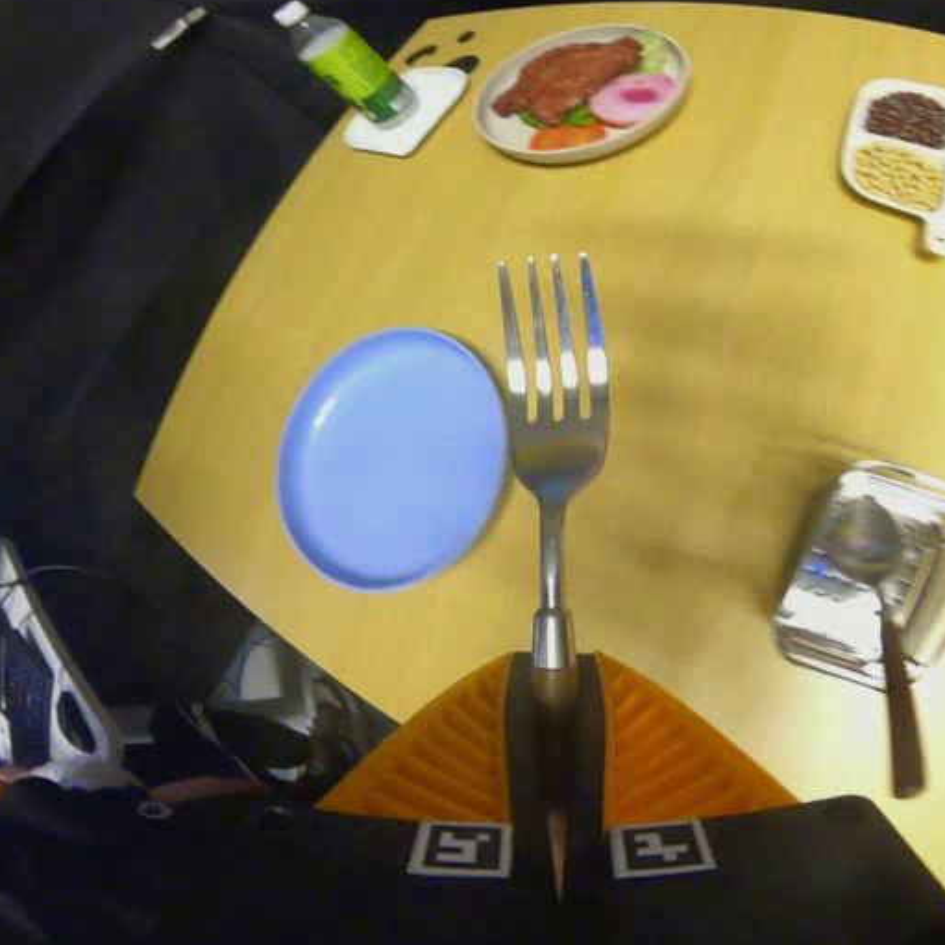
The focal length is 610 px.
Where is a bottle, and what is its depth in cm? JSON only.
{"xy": [328, 43], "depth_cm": 43.5}
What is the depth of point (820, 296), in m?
0.35
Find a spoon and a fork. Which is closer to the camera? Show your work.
Spoon: at (862, 552), depth ≈ 26.1 cm
Fork: at (550, 444), depth ≈ 16.2 cm
Comparison: 16.2 < 26.1
Closer to the camera: fork
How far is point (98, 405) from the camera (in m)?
0.82
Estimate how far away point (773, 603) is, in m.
0.30
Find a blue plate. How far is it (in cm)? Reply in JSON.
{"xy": [392, 435], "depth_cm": 43.1}
